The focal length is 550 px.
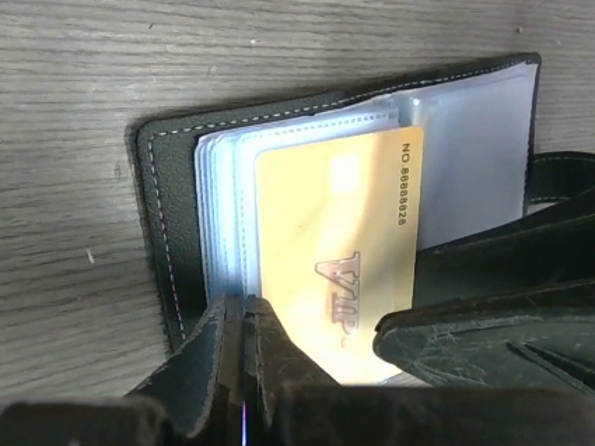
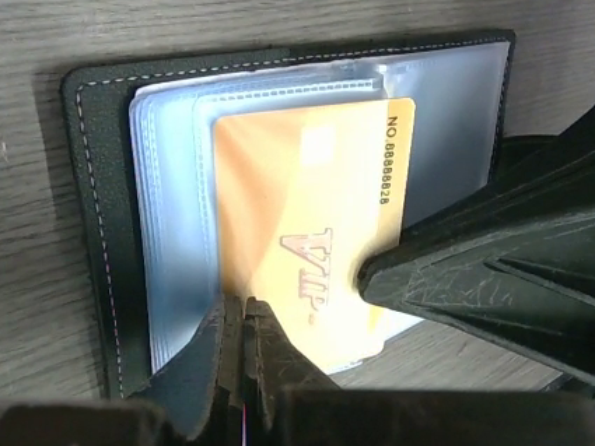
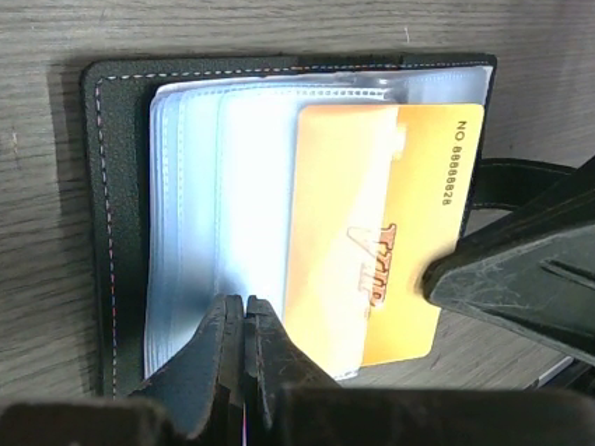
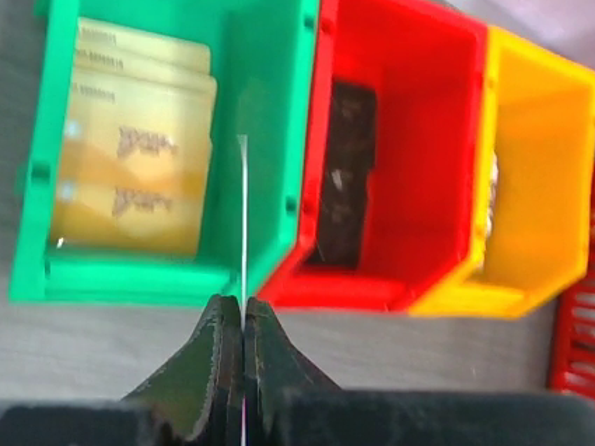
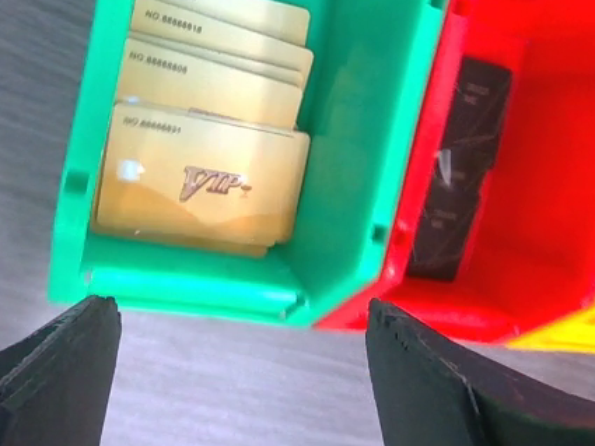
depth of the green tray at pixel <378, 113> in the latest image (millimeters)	219
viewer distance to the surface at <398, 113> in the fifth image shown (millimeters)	208
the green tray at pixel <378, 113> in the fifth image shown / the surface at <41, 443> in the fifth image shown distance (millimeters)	170
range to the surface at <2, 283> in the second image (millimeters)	116
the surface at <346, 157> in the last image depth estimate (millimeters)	236
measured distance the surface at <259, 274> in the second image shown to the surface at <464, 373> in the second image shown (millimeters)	158
